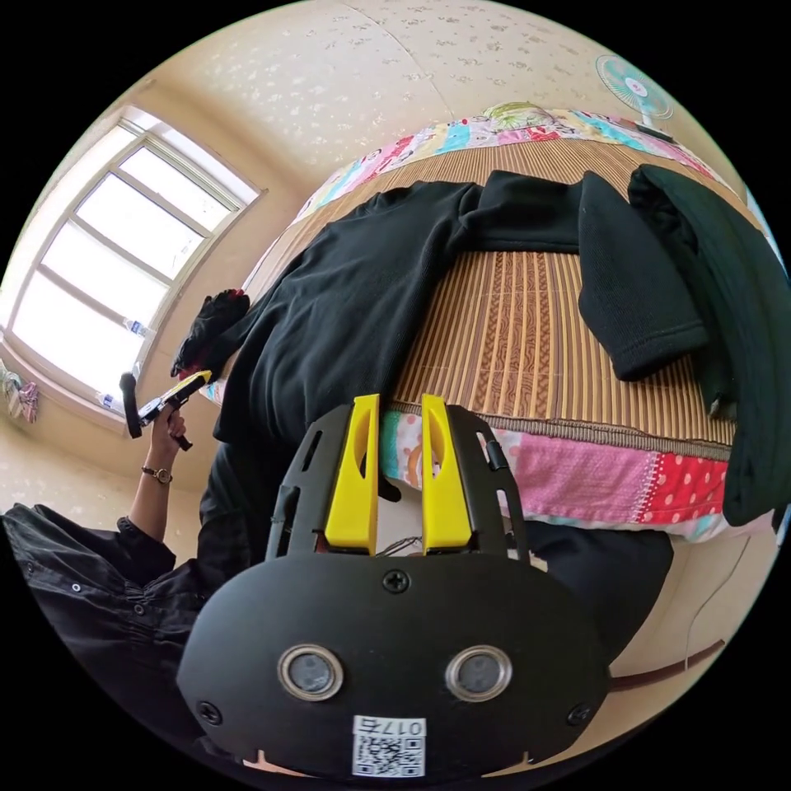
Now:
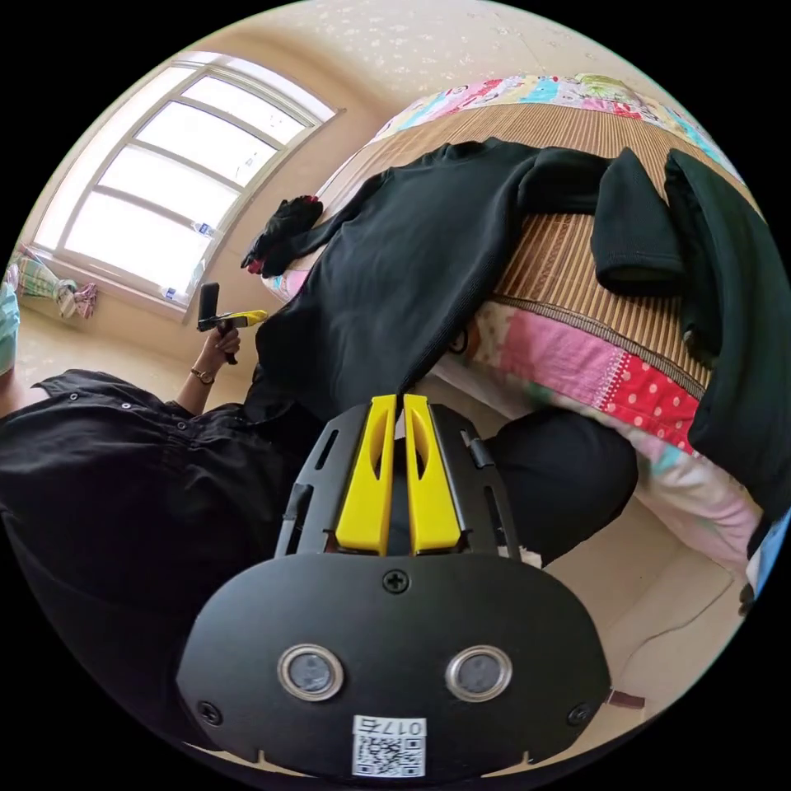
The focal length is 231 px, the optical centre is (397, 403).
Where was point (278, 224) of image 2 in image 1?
[202, 326]
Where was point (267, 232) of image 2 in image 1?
[192, 337]
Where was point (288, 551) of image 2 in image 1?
on the gripper
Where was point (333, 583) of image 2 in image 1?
on the gripper
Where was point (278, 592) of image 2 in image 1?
on the gripper
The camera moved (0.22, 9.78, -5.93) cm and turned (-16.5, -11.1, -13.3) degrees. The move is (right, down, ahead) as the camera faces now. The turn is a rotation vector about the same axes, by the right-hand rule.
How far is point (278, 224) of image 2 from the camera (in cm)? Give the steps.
Match in image 1: (202, 326)
Lens distortion: too large to triangulate
Depth by eye ≈ 58.5 cm
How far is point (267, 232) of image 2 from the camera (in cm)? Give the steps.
Match in image 1: (192, 337)
Lens distortion: too large to triangulate
Depth by eye ≈ 58.6 cm
